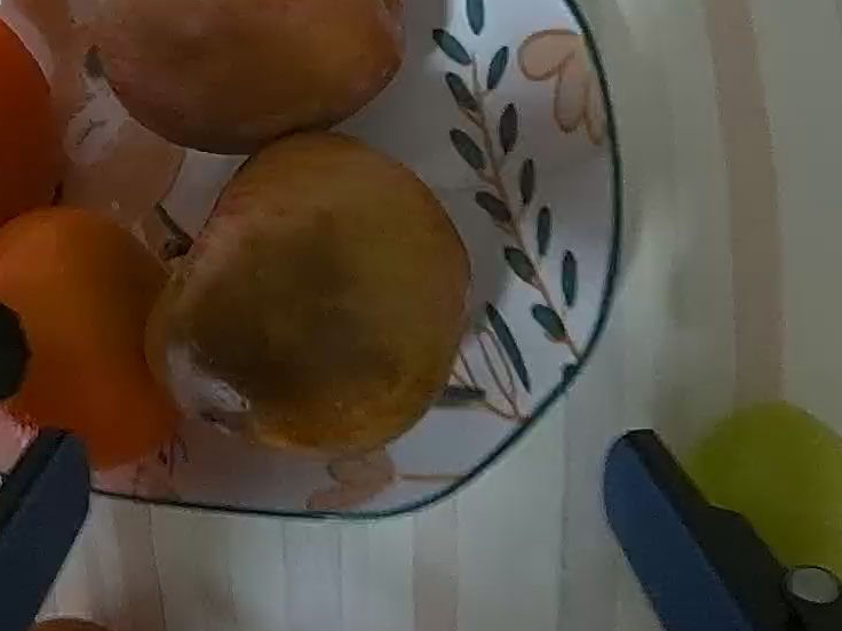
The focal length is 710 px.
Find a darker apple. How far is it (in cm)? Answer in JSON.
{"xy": [316, 288], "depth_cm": 12.1}
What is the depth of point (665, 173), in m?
0.165
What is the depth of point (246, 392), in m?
0.123
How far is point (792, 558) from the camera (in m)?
0.111
